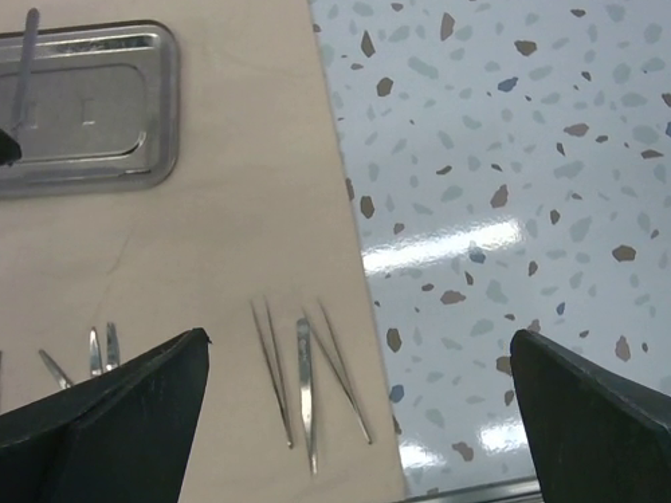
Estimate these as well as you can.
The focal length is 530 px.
Prompt: Work out how far the tweezers at (306, 380) is from the camera's viewpoint. In mm, please. Roughly is fine. Reply in plain English.
Response: In this image, the depth of the tweezers at (306, 380) is roughly 448 millimeters.

Prompt: distance camera pixel (368, 259)
In mm, please. Roughly is fine. Reply in plain English.
Response: In this image, the depth of pixel (368, 259) is roughly 461 millimeters.

Prompt: What's the straight distance from pixel (97, 35) over to pixel (356, 424) in mm? Roughly is fine. Reply in plain English.
Response: In the real scene, pixel (97, 35) and pixel (356, 424) are separated by 444 millimeters, point to point.

Prompt: How far is pixel (325, 169) from me, looking through this camera in mm? Roughly is fine. Reply in plain English.
Response: In this image, the depth of pixel (325, 169) is roughly 478 millimeters.

